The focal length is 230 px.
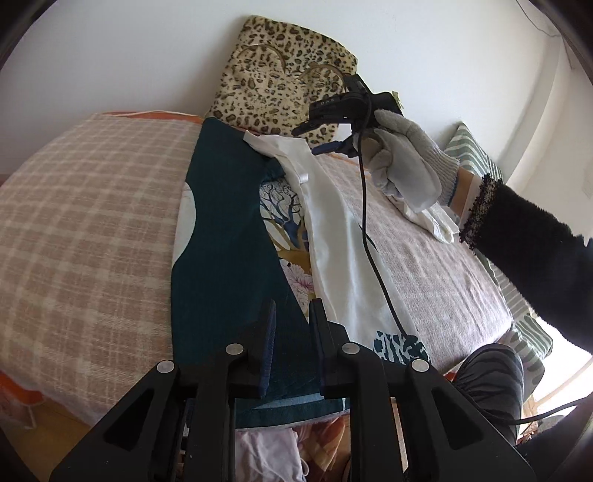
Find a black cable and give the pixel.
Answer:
(365, 240)

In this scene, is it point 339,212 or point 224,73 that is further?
point 224,73

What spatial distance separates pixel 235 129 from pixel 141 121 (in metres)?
0.24

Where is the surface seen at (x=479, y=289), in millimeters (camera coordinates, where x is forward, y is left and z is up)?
(438, -492, -114)

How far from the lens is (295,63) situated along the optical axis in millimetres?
479

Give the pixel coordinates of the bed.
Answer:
(89, 223)

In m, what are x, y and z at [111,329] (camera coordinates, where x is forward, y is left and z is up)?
(0.120, 0.132, -0.061)

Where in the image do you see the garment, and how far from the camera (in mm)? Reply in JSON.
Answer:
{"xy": [230, 237], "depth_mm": 216}

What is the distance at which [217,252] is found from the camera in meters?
0.20

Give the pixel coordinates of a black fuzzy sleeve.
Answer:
(526, 245)

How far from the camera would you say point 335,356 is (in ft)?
0.25

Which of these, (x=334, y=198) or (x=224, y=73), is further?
(x=224, y=73)

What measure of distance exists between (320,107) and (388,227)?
0.26 meters

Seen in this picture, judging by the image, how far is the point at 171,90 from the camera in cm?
48.8

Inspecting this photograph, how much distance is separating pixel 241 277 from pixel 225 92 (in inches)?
21.19

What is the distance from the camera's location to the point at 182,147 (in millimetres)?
348

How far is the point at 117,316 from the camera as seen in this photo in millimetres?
130

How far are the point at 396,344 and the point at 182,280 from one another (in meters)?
0.21

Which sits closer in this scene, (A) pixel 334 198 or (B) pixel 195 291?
(B) pixel 195 291

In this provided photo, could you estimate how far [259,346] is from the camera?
0.08m

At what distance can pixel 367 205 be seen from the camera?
1.497 ft
